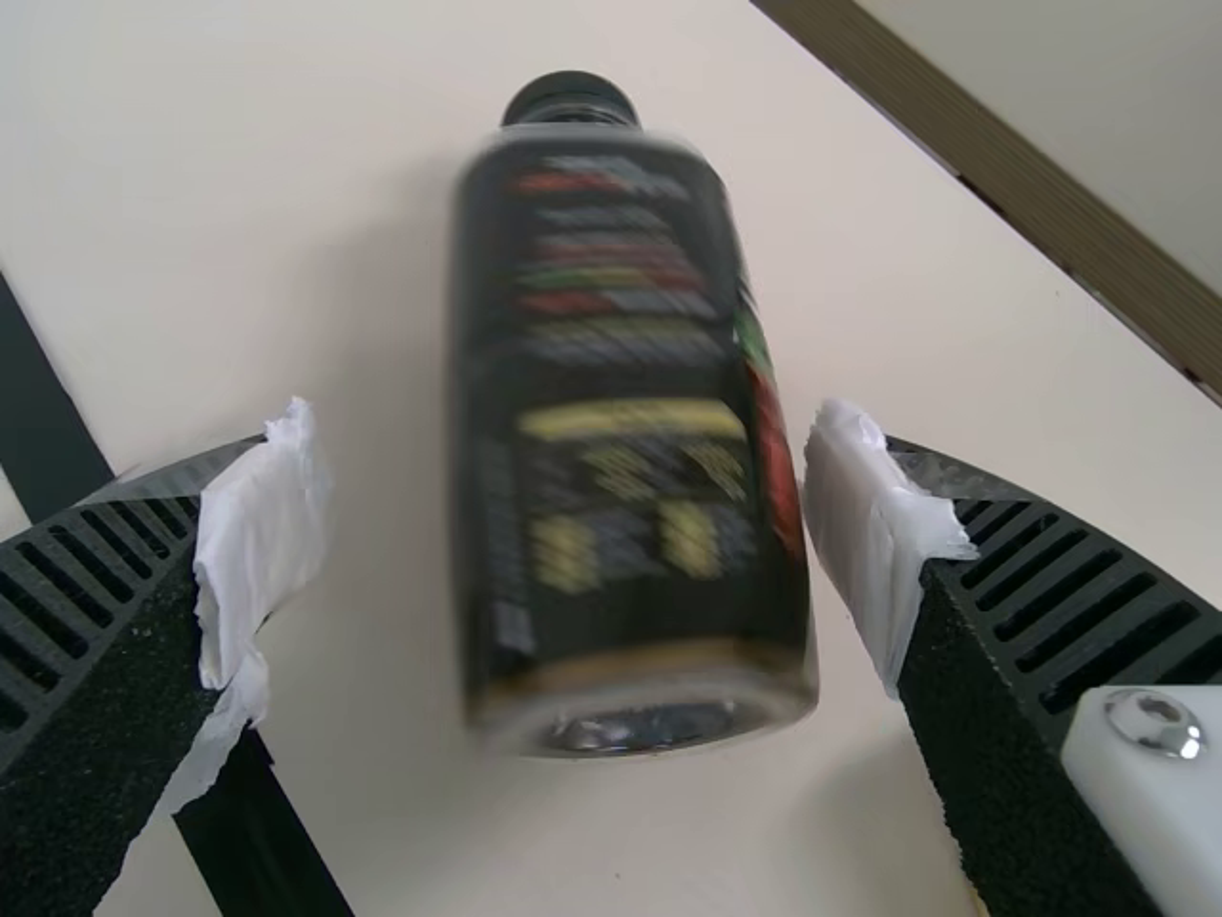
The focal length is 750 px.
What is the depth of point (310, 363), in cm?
19.9
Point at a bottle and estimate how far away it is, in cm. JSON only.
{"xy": [634, 591], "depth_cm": 9.5}
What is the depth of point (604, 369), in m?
0.109
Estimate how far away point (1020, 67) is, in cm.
34.1
